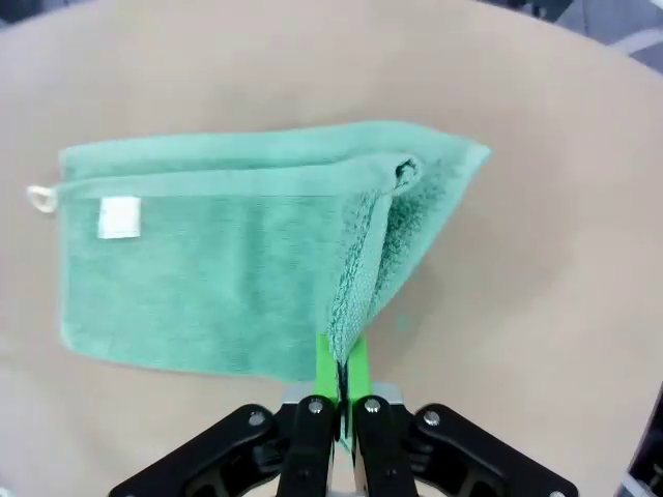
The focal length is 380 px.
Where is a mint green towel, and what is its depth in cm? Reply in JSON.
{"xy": [280, 238], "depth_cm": 26.4}
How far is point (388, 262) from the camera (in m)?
0.146
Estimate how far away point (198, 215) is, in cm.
26.2
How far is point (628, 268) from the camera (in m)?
0.287
